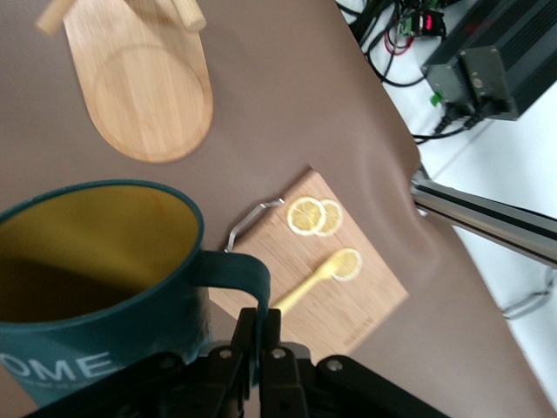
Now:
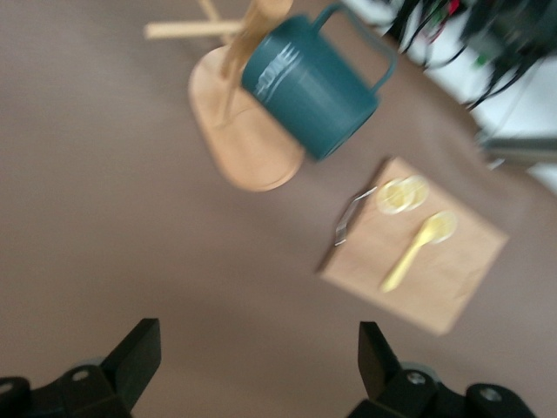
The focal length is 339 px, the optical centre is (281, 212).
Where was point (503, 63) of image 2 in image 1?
[459, 106]
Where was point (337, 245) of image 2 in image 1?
[225, 252]
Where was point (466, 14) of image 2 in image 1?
[436, 42]
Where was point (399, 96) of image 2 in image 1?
[344, 102]
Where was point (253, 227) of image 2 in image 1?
hidden
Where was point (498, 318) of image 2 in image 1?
[380, 371]
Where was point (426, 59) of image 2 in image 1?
[387, 71]
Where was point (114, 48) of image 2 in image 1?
out of view
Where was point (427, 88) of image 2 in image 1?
[377, 105]
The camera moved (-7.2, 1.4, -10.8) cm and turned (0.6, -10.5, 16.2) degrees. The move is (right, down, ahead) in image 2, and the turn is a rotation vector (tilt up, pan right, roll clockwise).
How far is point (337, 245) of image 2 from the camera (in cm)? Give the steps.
Same point in image 1: (225, 252)
Lens distortion: small
Without the rotation = (225, 252) rotated by (-0.6, 10.5, -16.2) degrees = (300, 260)
Disparity in x = 300 - 337 = -37 px
Pixels from centre = 300 - 281 = 19 px
Depth = (focal length * move right - pixels from centre * move ahead) / disparity = (339 * (-7.2) - 19 * (-10.8)) / (-37) = (-2440.8 - (-205.2)) / (-37) = -2235.6 / (-37) = 60.4 cm
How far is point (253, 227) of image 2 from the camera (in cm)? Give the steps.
Same point in image 1: hidden, so can't triangulate
Estimated depth: about 55.6 cm
